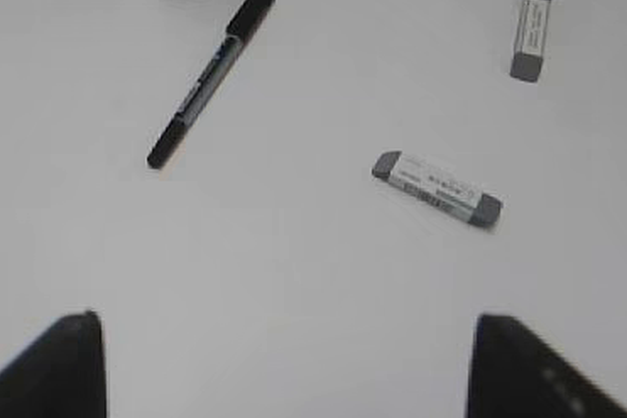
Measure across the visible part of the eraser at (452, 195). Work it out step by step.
Real span ≈ 6.5 cm
Opposite edges: (379, 158), (497, 218)
Span in pixels = sqrt((497 - 379)^2 + (218 - 158)^2) = 132 px
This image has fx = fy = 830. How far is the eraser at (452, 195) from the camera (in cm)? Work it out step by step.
Depth = focal length * real span / span in pixels = 830 * 6.5 / 132 = 40.9 cm
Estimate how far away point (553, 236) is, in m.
0.41
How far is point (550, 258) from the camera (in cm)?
40.6
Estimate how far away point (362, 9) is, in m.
0.49
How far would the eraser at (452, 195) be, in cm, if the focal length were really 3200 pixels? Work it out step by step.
Depth = focal length * real span / span in pixels = 3200 * 6.5 / 132 = 157.6 cm
